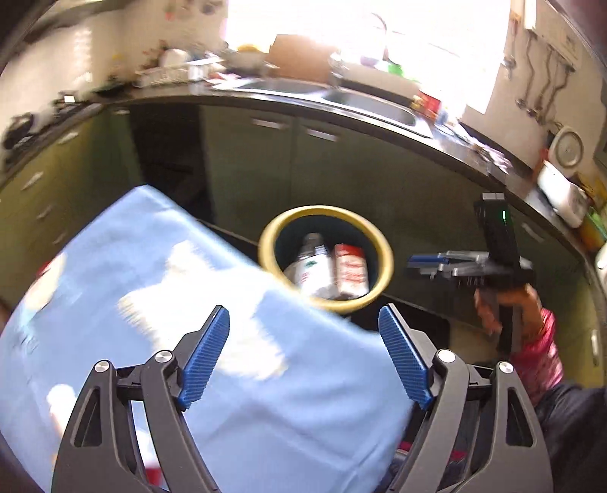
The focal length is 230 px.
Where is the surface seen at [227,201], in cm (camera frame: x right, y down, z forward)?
(-34.2, -22.7, 103.7)

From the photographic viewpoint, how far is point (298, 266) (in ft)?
1.47

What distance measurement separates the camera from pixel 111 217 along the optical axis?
312 mm

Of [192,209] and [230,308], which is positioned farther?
[192,209]

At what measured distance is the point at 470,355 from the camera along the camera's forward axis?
0.93 meters

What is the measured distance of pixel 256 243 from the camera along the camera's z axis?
3.866 feet

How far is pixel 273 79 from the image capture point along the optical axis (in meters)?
0.91

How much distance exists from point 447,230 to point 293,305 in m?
0.67

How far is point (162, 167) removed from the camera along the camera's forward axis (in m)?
1.03

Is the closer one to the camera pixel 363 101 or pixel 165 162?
pixel 363 101

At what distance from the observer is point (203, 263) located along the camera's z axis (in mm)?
309

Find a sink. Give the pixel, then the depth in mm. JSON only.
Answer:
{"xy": [364, 102], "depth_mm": 832}

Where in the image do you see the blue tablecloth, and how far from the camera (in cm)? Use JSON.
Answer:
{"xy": [152, 273], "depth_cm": 28.5}

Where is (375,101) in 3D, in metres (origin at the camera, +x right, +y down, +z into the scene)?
(0.318, -0.636, 0.816)

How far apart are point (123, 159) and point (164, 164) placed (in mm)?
488

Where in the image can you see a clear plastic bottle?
(309, 264)

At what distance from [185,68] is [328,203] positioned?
3.331ft

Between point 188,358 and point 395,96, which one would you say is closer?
point 188,358

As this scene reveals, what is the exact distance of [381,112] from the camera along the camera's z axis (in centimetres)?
83.1

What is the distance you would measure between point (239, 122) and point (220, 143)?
144 mm
